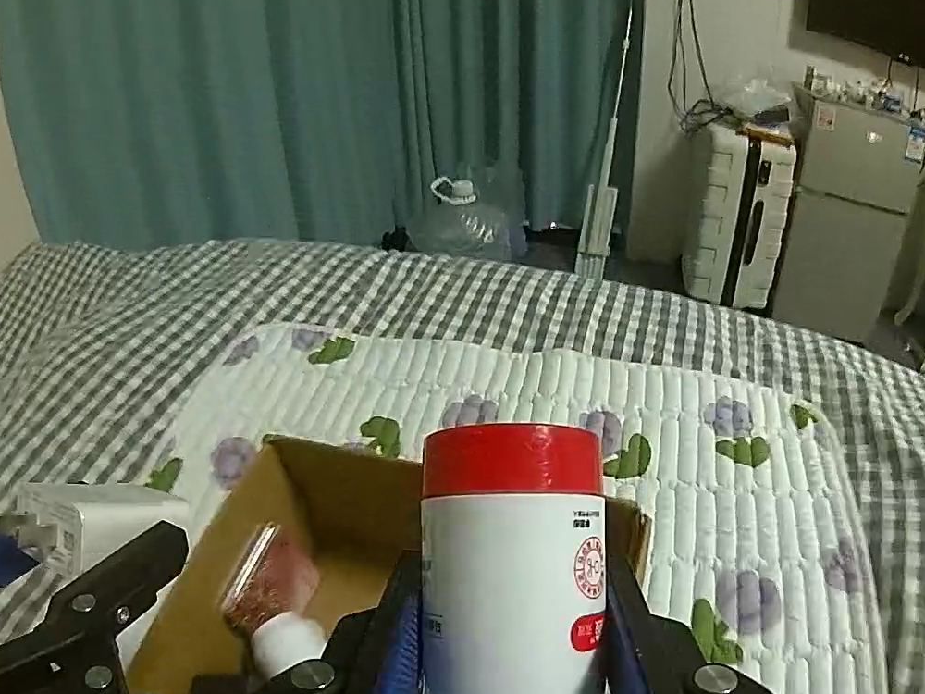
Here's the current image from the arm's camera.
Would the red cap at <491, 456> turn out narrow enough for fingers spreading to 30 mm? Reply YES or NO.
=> YES
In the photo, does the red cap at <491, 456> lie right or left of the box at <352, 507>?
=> right
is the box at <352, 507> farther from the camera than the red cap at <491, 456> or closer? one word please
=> farther
